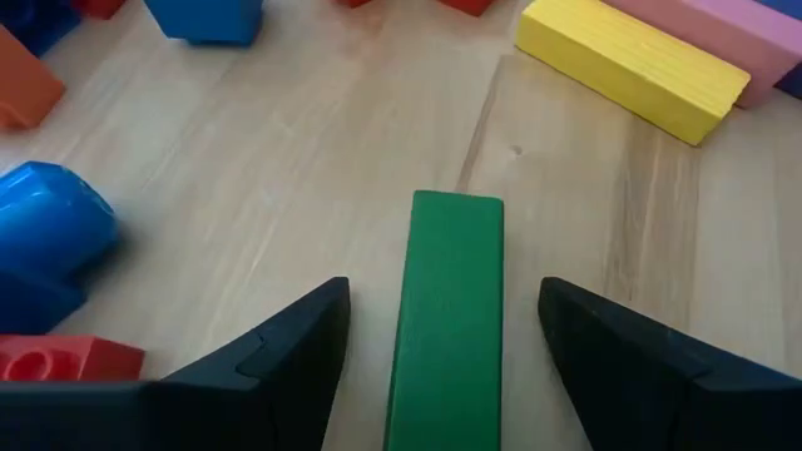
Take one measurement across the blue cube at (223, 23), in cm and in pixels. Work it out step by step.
True size ≈ 3.5 cm
Edge pixels: (158, 23), (261, 23)
Apparent size = 261 − 158 = 103 px
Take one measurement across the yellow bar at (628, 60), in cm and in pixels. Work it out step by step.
True size ≈ 2.6 cm
Edge pixels: (610, 98), (646, 25)
Apparent size = √((646 − 610)² + (98 − 25)²) = 81 px
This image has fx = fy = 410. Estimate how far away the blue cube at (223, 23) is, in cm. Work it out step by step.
Distance from the camera = focal length × true size ÷ apparent size = 410 × 3.5 ÷ 103 = 13.9 cm
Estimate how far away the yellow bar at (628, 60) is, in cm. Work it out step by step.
Distance from the camera = focal length × true size ÷ apparent size = 410 × 2.6 ÷ 81 = 13.2 cm
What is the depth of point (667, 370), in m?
0.061
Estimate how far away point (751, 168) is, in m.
0.128
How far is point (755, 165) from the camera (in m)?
0.129
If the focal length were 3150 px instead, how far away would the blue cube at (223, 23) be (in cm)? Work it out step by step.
Distance from the camera = focal length × true size ÷ apparent size = 3150 × 3.5 ÷ 103 = 107.0 cm
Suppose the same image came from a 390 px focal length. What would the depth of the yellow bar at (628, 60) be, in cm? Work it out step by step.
Distance from the camera = focal length × true size ÷ apparent size = 390 × 2.6 ÷ 81 = 12.5 cm
